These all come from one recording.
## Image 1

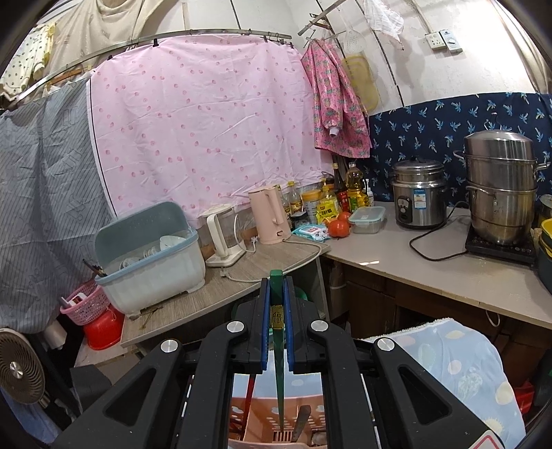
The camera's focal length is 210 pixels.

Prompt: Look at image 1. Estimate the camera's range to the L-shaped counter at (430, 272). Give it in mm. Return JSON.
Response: {"estimate_mm": 488}

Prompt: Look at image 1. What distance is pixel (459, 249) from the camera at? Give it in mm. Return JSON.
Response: {"estimate_mm": 523}

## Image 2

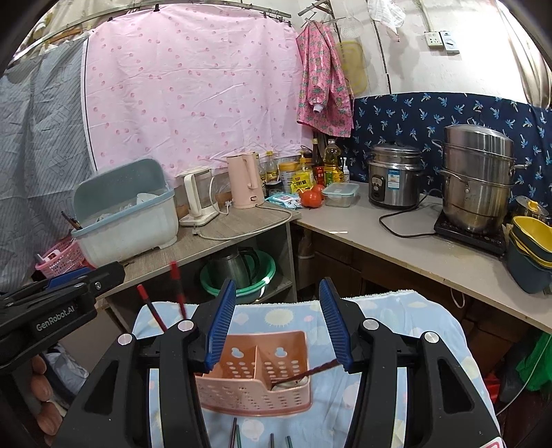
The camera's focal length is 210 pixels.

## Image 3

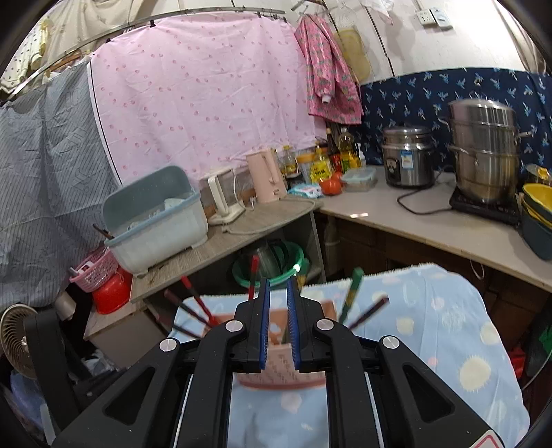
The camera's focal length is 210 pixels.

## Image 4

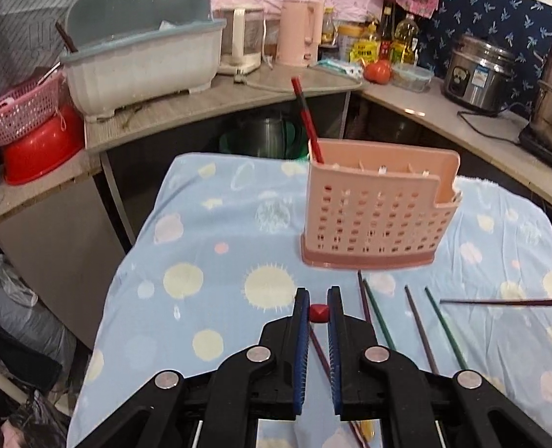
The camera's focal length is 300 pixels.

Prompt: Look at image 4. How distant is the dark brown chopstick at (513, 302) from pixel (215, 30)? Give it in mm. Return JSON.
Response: {"estimate_mm": 805}

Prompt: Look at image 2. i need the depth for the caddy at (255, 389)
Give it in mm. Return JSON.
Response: {"estimate_mm": 189}

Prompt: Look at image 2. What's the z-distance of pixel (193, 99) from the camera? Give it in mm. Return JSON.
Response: {"estimate_mm": 780}

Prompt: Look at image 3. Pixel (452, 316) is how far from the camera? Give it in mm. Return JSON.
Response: {"estimate_mm": 274}

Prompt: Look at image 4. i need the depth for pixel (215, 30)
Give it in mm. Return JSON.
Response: {"estimate_mm": 603}

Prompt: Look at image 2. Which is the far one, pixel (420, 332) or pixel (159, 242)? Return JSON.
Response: {"estimate": "pixel (159, 242)"}

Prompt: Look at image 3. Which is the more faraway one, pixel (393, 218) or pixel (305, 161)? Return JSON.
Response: {"estimate": "pixel (305, 161)"}

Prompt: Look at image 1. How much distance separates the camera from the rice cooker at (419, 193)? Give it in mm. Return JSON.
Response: {"estimate_mm": 672}

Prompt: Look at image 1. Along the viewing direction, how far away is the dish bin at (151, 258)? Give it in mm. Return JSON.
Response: {"estimate_mm": 572}

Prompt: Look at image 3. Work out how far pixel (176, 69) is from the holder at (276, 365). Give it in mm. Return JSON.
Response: {"estimate_mm": 1150}

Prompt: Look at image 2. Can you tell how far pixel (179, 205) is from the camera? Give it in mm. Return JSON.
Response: {"estimate_mm": 904}

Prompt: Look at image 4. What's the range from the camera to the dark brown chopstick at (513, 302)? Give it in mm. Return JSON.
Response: {"estimate_mm": 310}

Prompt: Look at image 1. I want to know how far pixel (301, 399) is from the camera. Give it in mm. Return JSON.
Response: {"estimate_mm": 196}

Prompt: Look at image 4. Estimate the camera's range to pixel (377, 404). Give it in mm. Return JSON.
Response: {"estimate_mm": 61}

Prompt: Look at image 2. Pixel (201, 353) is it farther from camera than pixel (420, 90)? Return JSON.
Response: {"estimate": false}

